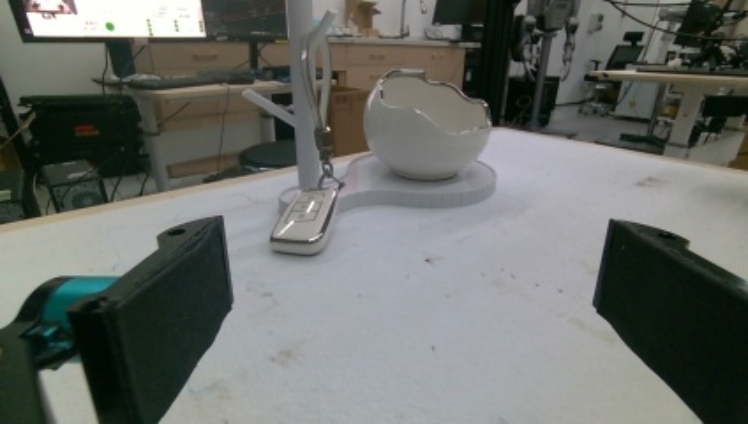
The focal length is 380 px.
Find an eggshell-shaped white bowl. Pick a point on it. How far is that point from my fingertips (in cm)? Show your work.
Where the fingertips would meet: pixel (406, 237), depth ≈ 11.4 cm
Eggshell-shaped white bowl: pixel (427, 124), depth ≈ 35.8 cm
Ahead = object depth − fingertip depth = 35.8 − 11.4 = 24.4 cm
Right of the fingertips ≈ 4.0 cm
Down from the fingertips ≈ -8.9 cm
Straight-line distance = √(ahead² + right² + down²) = √(24.4² + 4.0² + (-8.9)²) = 26.3 cm
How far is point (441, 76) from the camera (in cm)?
335.5
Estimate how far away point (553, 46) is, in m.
3.951
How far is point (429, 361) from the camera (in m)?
0.189
